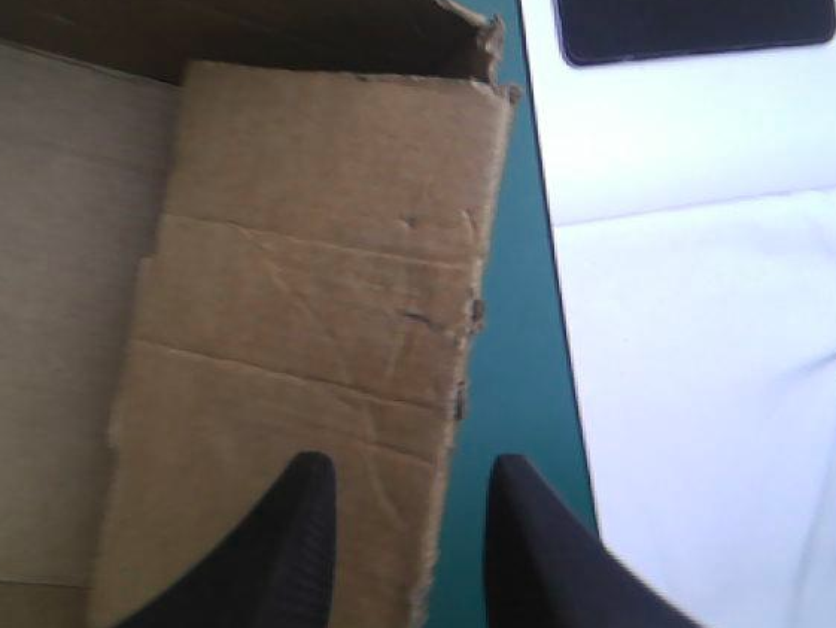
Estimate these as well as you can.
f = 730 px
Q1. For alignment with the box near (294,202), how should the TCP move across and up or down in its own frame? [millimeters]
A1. 33 millimeters left, 29 millimeters up

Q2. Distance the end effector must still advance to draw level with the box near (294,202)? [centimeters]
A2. 10.4 centimeters

